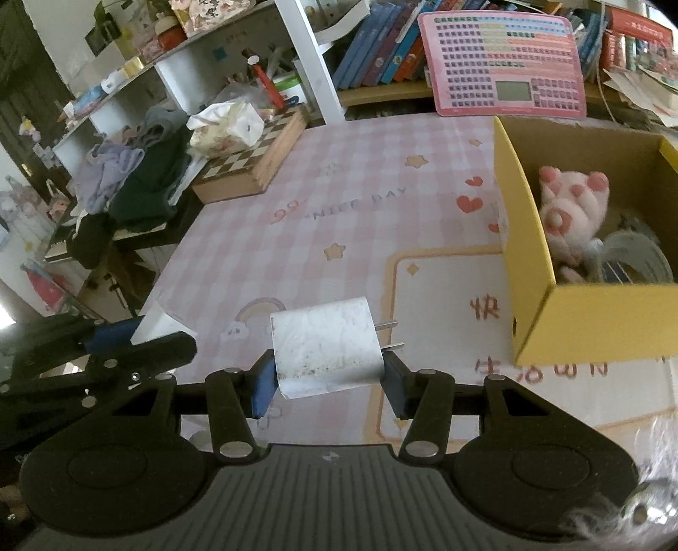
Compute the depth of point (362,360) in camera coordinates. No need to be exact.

Roughly 126 mm

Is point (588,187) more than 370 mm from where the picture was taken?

No

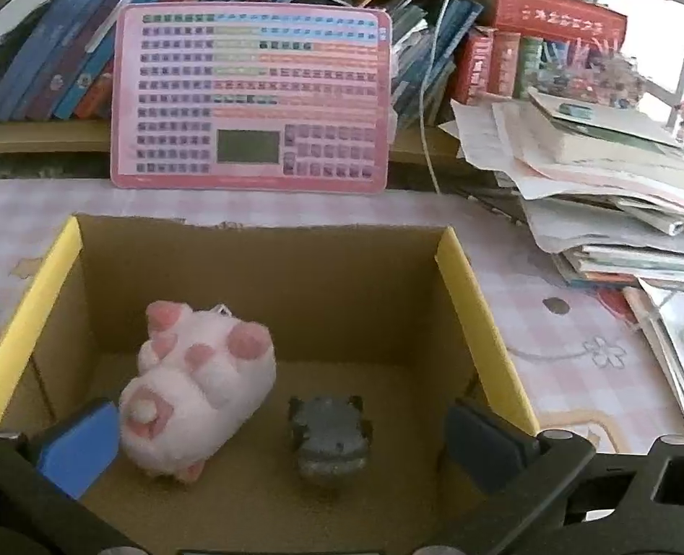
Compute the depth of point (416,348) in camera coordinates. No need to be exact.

Roughly 377 mm

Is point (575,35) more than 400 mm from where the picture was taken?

Yes

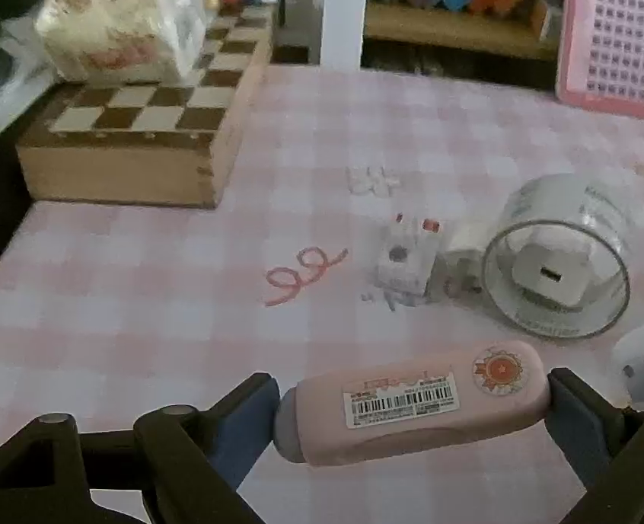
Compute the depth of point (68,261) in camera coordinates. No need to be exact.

Roughly 335 mm

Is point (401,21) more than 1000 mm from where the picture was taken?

No

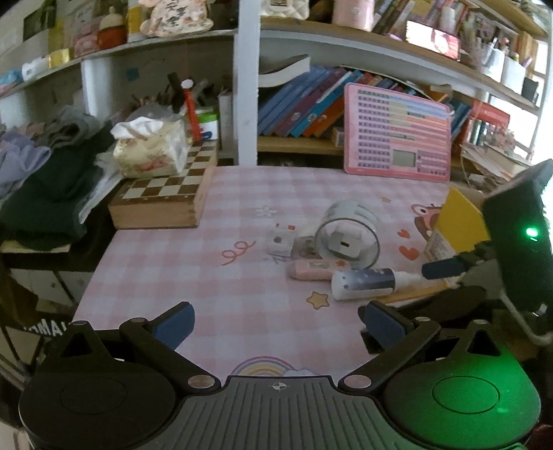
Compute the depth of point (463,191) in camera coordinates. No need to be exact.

Roughly 309 mm

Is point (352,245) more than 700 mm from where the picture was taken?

No

